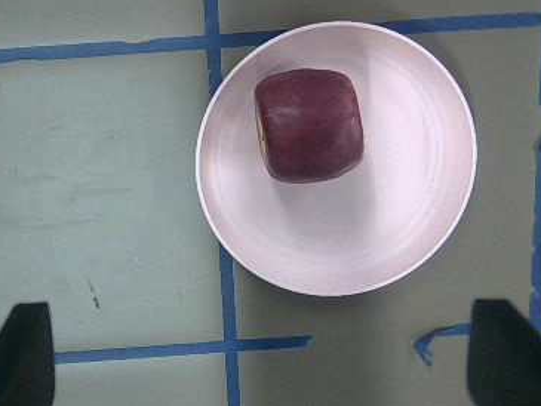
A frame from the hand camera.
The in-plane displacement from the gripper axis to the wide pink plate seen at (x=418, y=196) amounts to 13.4 cm to the right and 6.7 cm down.
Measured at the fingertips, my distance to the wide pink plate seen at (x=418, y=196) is 37.7 cm.
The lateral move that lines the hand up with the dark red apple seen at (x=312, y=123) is 4.5 cm to the right.
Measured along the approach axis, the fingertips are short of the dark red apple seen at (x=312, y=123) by 27.1 cm.
